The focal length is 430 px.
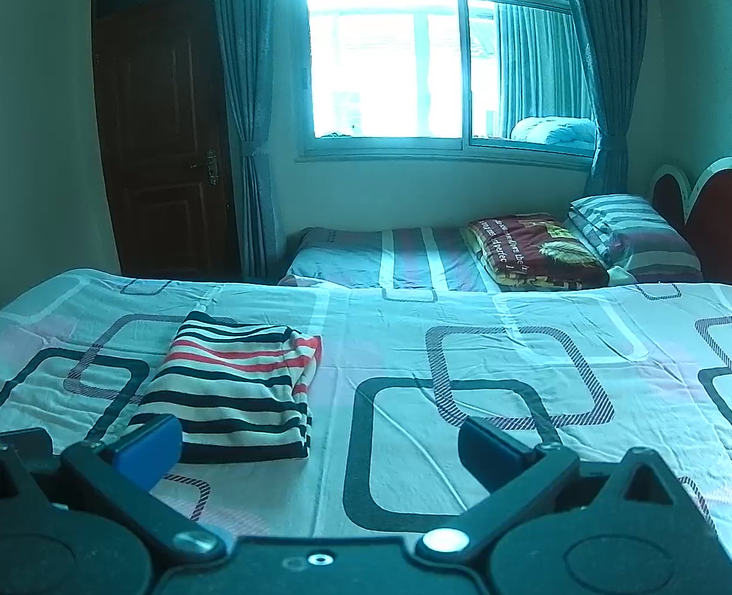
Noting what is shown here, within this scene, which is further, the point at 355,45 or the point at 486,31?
the point at 486,31

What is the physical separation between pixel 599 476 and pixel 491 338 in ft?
2.068

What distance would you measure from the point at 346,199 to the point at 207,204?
0.765 meters

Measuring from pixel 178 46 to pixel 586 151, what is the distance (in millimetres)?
2331

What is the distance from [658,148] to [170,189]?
279.9 cm

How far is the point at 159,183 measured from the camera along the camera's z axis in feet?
7.111

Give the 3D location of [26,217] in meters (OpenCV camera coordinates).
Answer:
(-1.644, -0.425, 1.581)

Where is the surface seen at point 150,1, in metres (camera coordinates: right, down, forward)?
(-1.138, -1.686, 1.736)

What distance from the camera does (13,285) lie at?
60.19 inches

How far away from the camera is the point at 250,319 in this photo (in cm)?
74.3

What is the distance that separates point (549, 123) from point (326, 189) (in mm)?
1545

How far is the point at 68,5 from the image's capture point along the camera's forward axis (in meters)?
1.520

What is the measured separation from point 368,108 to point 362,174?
401mm

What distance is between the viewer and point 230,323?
2.388 feet

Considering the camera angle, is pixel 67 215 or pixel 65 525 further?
pixel 67 215

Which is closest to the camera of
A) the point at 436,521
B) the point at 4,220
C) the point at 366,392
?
the point at 436,521

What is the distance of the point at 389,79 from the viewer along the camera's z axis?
211.2 centimetres

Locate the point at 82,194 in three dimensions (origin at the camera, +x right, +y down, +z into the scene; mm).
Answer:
(-1593, -615, 2004)

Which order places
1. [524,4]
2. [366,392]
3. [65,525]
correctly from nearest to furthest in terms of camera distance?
[65,525]
[366,392]
[524,4]

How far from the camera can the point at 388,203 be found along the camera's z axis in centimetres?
220.0

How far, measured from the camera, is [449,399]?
557 mm

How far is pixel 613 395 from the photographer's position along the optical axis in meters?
0.531

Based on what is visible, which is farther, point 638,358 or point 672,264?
point 672,264
